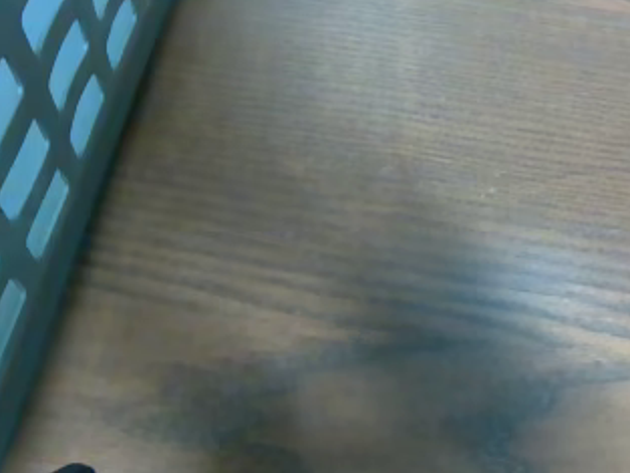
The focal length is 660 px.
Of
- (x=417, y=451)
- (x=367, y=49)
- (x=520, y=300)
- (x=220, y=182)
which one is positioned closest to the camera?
(x=417, y=451)

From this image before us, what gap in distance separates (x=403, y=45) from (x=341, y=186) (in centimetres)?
7.9

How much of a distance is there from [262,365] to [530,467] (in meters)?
0.10

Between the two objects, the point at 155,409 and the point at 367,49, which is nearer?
the point at 155,409

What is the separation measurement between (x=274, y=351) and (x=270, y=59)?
0.13m

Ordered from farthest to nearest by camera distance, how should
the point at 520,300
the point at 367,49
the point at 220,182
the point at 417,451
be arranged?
the point at 367,49, the point at 220,182, the point at 520,300, the point at 417,451

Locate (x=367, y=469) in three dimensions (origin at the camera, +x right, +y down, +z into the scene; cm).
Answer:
(1.7, 7.6, 20.9)

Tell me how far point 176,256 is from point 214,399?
0.06 meters

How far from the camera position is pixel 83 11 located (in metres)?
0.22

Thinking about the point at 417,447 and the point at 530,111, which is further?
the point at 530,111

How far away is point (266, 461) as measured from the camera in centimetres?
21.2

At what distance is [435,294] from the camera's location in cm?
23.7

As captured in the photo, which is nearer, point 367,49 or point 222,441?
point 222,441

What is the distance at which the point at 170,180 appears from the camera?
10.36 inches

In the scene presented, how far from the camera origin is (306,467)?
21.1 centimetres

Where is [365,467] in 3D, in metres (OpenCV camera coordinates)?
(0.016, 0.076, 0.210)

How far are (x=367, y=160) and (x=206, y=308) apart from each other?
8.6cm

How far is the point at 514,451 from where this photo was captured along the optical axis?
210 mm

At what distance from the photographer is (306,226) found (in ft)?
0.83

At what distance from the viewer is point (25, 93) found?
19.1 centimetres

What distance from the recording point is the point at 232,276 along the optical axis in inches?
9.57

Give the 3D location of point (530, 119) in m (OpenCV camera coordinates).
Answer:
(0.092, -0.050, 0.274)

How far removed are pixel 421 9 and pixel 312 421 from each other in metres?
0.20
